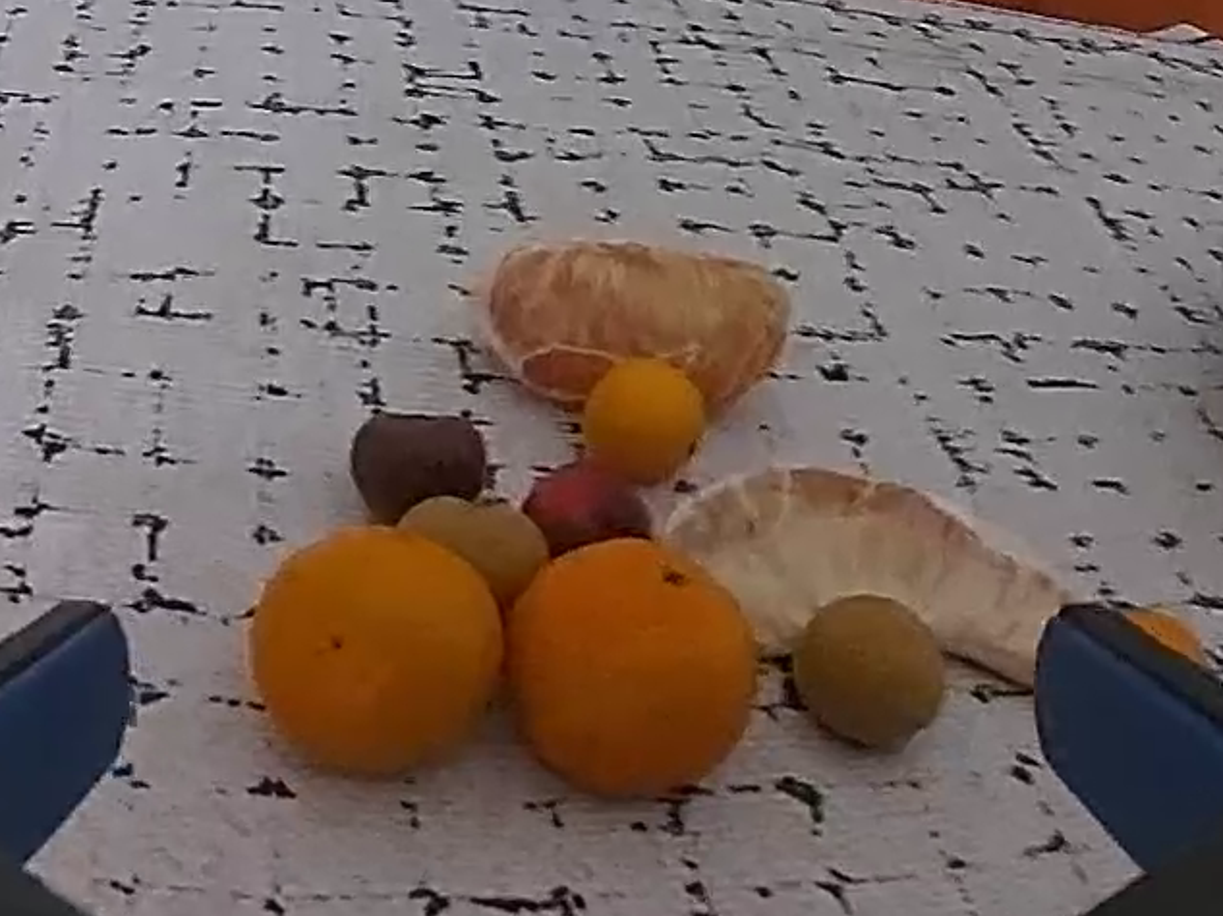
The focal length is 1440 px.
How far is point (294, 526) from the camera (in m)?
0.265
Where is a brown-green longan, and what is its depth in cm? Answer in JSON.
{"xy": [868, 669], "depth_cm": 23.6}
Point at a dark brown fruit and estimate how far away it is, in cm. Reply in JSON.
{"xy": [420, 460], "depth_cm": 26.5}
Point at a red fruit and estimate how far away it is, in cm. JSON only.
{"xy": [588, 505], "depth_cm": 25.7}
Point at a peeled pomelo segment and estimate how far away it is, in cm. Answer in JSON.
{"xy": [864, 563], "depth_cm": 26.6}
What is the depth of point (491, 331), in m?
0.310
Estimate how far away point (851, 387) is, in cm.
34.3
